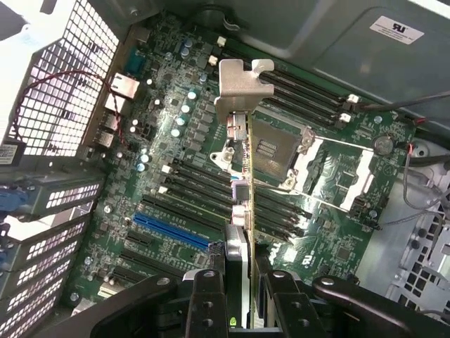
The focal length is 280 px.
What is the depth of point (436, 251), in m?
0.228
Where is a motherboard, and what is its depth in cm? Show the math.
Position in the image: (327, 163)
Endpoints: (99, 152), (368, 240)
Size in the image = √((368 - 99)² + (240 - 152)²) = 283 px
True size ≈ 29.9 cm
Depth = focal length × true size / size in the image = 280 × 29.9 / 283 = 29.6 cm
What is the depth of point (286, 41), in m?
0.256
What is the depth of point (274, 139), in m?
0.287
